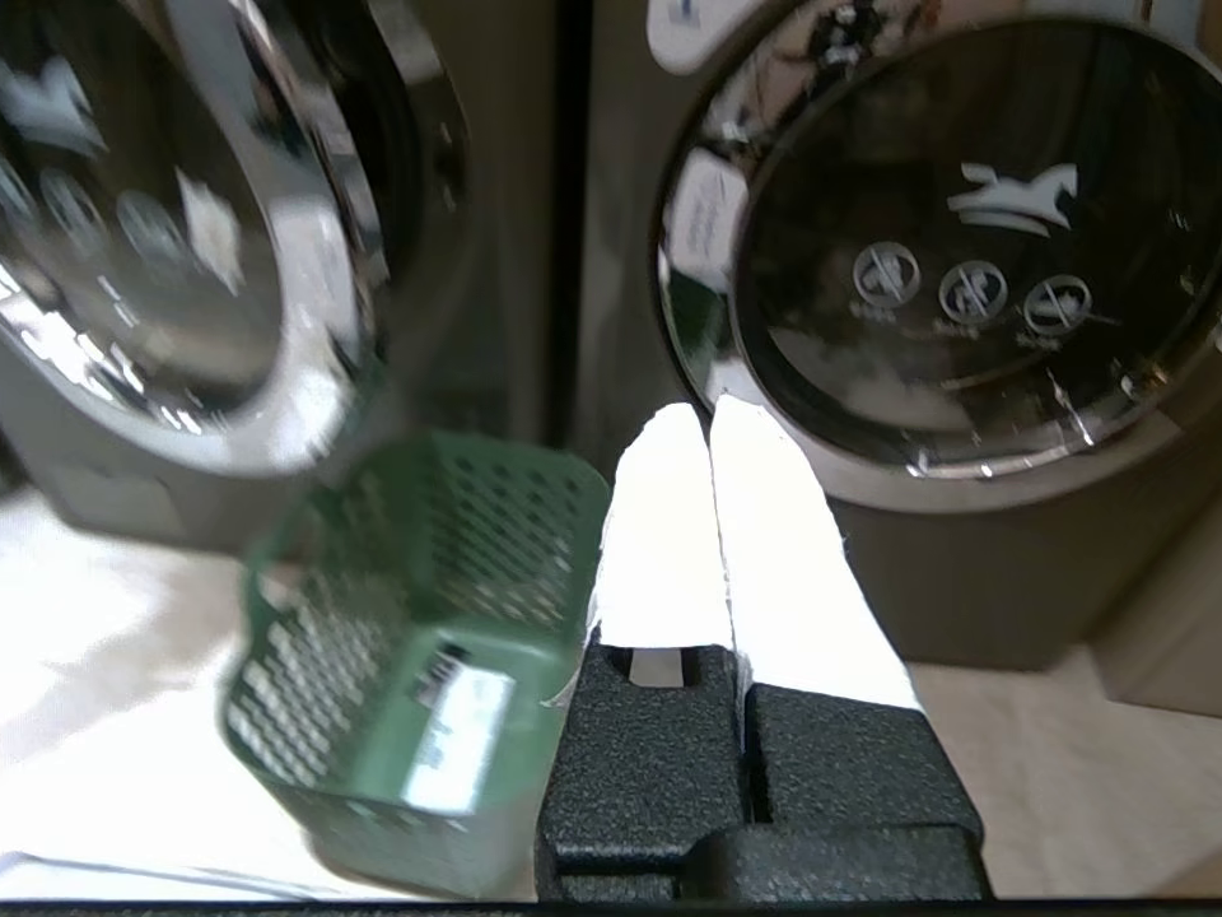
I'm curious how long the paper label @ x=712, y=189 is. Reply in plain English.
0.105 meters or so.
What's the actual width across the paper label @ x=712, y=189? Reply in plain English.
Best guess: 0.056 meters.
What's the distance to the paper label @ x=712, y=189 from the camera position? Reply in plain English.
Its depth is about 0.664 meters.
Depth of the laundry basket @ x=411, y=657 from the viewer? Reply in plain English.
Looks like 1.007 meters.
